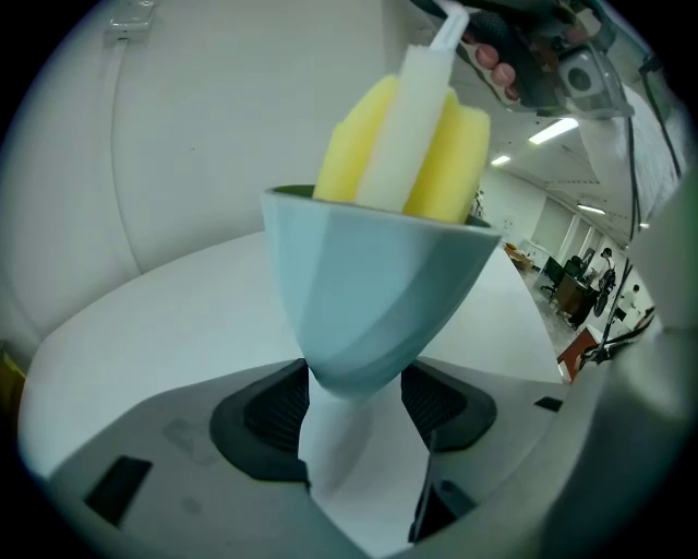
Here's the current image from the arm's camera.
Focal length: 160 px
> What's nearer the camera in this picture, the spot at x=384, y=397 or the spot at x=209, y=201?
spot at x=384, y=397
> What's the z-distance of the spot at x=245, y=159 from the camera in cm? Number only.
29.8
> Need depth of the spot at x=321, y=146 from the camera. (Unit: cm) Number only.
46.9
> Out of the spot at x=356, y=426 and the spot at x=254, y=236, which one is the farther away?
spot at x=254, y=236
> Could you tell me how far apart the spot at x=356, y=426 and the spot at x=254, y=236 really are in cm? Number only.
38.5
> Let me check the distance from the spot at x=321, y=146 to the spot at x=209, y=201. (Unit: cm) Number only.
40.0
